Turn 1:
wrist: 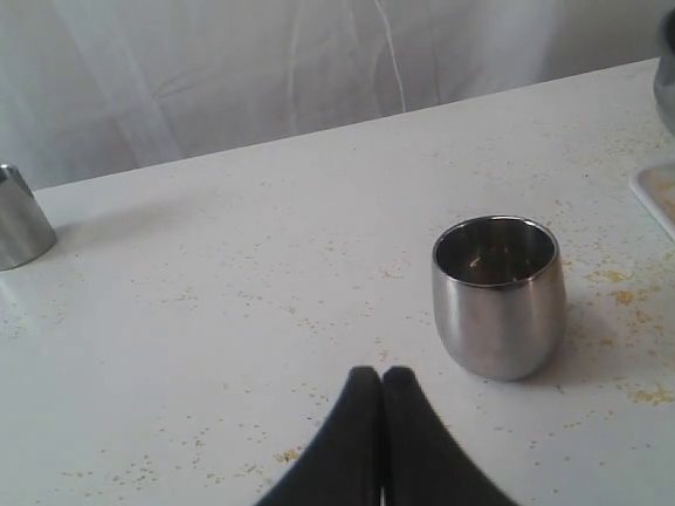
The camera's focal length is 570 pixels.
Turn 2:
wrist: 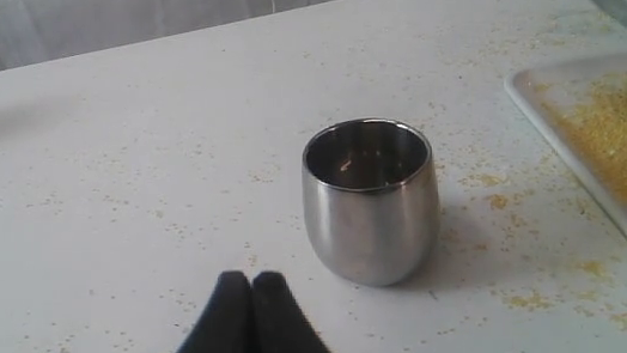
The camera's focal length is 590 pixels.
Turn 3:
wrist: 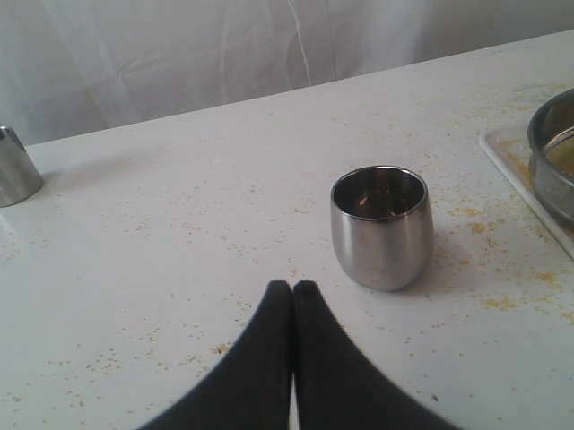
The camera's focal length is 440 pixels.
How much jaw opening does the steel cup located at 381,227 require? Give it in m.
0.069 meters.
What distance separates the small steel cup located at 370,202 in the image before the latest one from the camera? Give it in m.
0.283 meters.
